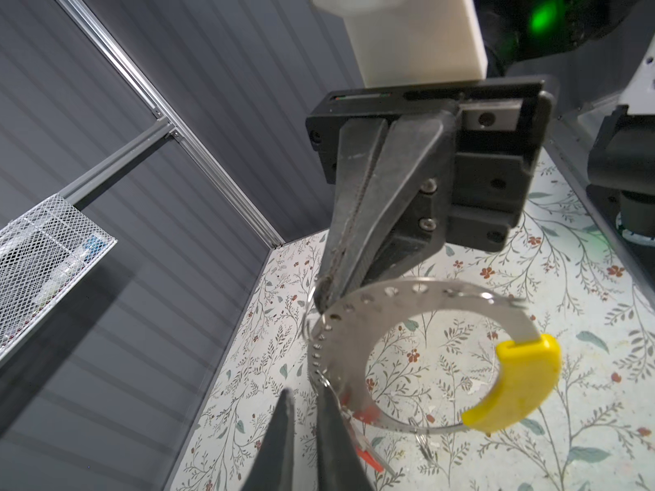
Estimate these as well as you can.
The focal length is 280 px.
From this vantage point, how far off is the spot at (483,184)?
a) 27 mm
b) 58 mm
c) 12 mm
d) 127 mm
d
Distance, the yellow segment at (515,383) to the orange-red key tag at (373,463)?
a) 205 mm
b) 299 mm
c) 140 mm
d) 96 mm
b
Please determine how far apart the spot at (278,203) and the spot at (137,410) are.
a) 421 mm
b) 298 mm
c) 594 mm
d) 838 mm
c
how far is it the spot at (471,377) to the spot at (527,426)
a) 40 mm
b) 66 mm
b
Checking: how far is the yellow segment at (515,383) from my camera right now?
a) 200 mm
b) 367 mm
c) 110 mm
c
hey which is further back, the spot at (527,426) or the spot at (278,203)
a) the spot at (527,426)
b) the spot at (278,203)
b
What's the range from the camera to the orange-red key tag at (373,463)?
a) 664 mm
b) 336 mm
b
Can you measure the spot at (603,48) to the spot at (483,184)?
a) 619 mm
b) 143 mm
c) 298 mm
a
